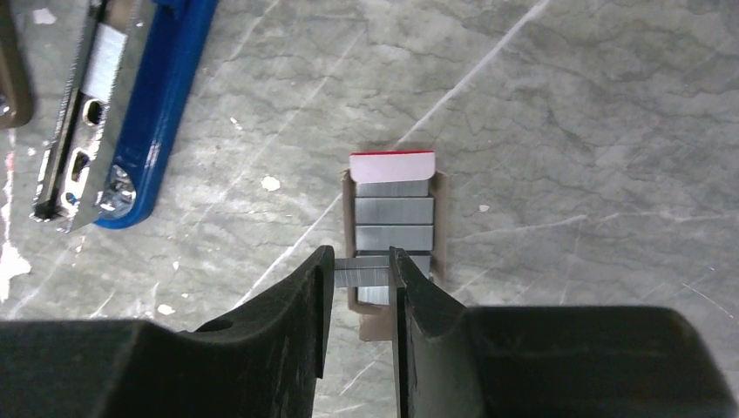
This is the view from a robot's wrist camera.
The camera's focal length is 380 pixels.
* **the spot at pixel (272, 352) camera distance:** 6.3 centimeters
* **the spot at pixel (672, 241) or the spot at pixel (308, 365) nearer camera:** the spot at pixel (308, 365)
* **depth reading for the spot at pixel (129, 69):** 13.5 centimeters
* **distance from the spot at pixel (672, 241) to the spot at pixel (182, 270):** 23.8 centimeters
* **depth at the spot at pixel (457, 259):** 18.3 centimeters
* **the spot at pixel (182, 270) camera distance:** 19.1 centimeters
